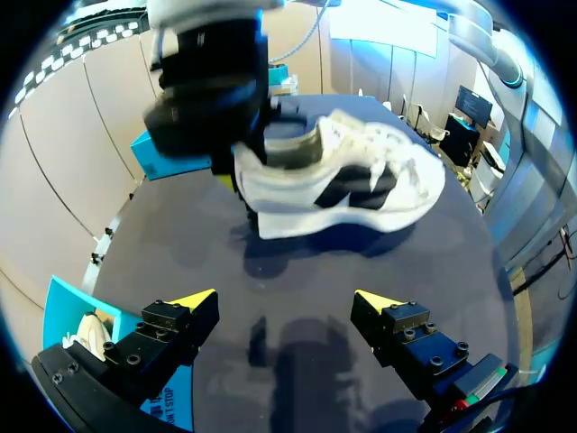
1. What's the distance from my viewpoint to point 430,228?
~29.6 cm
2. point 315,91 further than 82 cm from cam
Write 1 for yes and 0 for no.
1
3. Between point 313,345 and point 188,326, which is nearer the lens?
point 188,326
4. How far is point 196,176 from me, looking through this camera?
~45.8 cm
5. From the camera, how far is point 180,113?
~7.0 cm
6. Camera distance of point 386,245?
~28.8 cm
